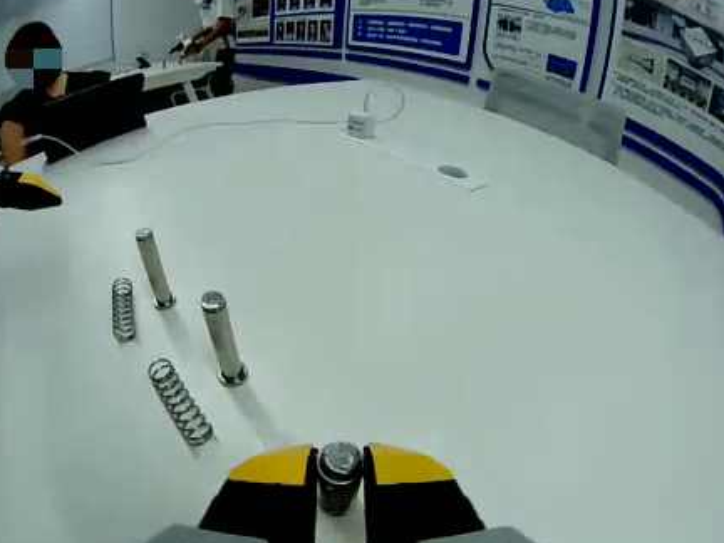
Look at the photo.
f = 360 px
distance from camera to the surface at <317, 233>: 11.8 in
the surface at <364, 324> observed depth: 8.8 in
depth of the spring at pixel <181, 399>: 6.1 in
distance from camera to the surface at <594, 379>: 7.7 in
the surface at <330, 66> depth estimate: 109.3 in
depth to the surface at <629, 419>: 6.7 in
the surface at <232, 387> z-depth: 6.8 in
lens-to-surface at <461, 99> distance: 82.6 in
